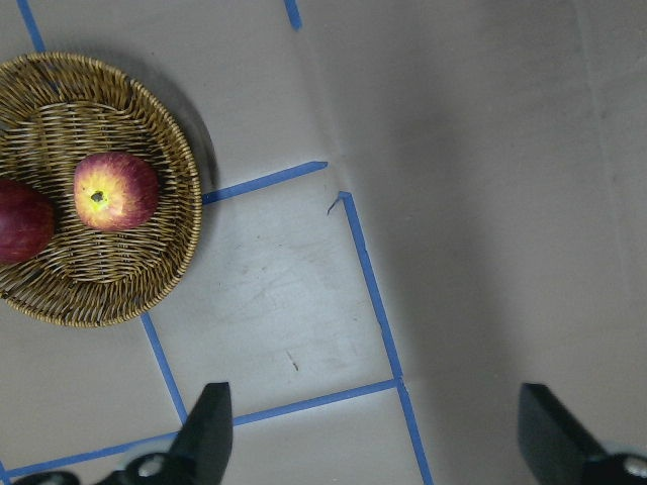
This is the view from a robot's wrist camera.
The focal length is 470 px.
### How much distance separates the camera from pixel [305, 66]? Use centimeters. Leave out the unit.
42.7

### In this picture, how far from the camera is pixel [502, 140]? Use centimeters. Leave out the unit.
43.0

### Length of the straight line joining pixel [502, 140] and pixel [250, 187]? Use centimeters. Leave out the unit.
23.9

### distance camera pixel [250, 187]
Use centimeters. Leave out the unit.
45.1

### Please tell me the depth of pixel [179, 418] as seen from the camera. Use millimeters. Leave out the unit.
502

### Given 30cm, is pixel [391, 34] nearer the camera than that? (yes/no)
no

